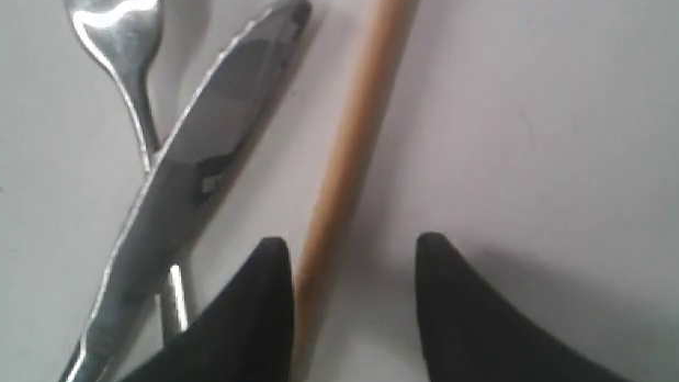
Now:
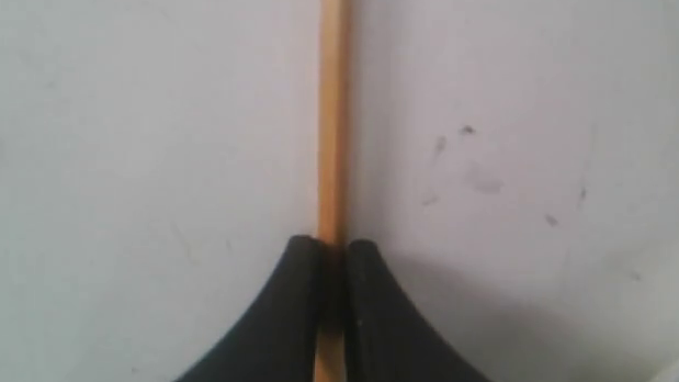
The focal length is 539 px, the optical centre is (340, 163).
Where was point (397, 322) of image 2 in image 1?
on the gripper
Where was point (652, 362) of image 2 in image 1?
out of view
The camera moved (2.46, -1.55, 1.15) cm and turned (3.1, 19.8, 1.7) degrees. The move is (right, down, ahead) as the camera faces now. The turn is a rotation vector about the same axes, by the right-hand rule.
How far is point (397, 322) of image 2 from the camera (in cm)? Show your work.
Same point in image 1: it moves with the camera, so can't triangulate
Estimated depth ≈ 9.2 cm
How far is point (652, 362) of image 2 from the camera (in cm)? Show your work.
Same point in image 1: out of view, so can't triangulate
Estimated depth ≈ 14.2 cm
